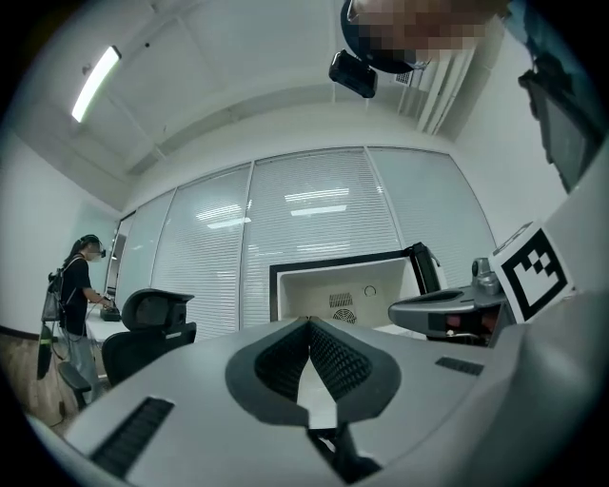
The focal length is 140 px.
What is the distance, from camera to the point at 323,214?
3.227 feet

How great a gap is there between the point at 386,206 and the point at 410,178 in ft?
1.440

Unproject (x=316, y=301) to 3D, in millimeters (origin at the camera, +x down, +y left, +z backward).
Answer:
(220, -40, -537)

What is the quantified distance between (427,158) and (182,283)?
2582 millimetres

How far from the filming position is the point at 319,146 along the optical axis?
119.1 centimetres

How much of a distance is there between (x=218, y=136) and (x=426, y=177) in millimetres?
2539

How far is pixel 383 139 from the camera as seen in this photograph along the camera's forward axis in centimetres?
118.2

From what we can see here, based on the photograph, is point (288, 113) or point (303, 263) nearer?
point (303, 263)

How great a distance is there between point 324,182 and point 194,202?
1269 mm

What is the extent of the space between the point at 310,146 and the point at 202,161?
52.43 inches

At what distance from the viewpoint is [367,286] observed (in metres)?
0.543

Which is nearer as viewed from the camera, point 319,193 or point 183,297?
point 183,297

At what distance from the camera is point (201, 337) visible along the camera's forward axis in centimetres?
79.7

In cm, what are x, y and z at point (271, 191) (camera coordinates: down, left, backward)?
(-43.5, 27.6, -109.3)

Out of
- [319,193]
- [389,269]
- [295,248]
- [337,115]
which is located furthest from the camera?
[337,115]

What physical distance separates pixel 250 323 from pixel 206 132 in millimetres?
2681

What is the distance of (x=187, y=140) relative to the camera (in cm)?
161.7

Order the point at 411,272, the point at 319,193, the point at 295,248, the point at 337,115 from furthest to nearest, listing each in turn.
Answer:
the point at 337,115, the point at 319,193, the point at 295,248, the point at 411,272

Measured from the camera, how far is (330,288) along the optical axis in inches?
21.74

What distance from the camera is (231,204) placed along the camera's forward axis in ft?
3.623

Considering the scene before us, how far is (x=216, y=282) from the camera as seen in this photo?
0.911 meters

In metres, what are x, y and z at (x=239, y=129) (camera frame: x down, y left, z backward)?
(-1.537, 0.883, -1.493)

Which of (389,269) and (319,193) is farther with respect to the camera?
(319,193)
